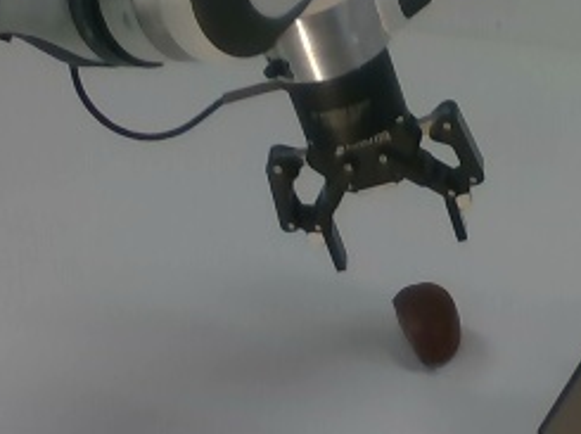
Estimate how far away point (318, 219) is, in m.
1.031
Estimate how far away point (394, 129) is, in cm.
99.8
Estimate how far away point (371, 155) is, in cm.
100.7
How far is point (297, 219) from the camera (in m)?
1.031
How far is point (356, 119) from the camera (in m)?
0.965
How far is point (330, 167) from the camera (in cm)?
101.1
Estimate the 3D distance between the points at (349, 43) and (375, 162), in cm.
10.3
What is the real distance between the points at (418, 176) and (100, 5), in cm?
26.5
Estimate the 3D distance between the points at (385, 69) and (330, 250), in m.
0.154
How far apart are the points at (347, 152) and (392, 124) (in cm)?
3.9
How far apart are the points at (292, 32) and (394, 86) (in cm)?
9.3
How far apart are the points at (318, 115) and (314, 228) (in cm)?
10.7
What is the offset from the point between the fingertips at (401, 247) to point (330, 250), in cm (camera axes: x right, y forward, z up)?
-5.1, -1.4, 0.0
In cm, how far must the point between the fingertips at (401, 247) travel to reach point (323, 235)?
6.0
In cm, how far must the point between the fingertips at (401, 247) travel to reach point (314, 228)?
6.9
